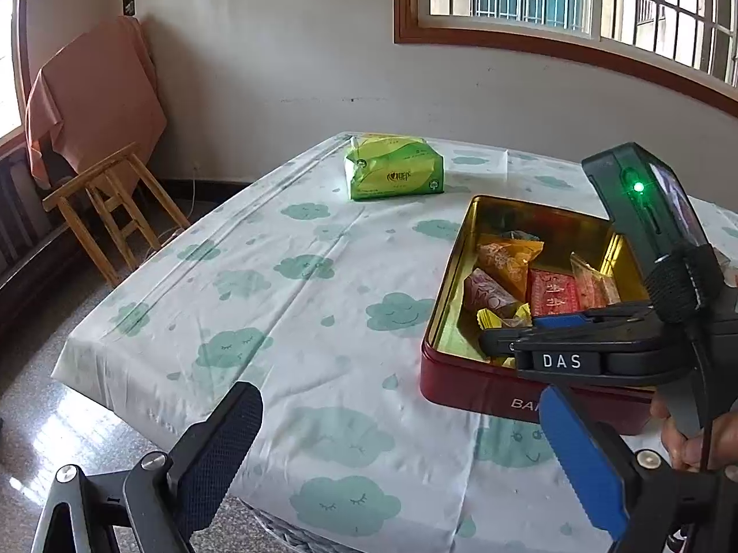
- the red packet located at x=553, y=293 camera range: 31 centimetres.
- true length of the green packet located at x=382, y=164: 14 centimetres.
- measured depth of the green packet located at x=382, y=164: 47 centimetres.
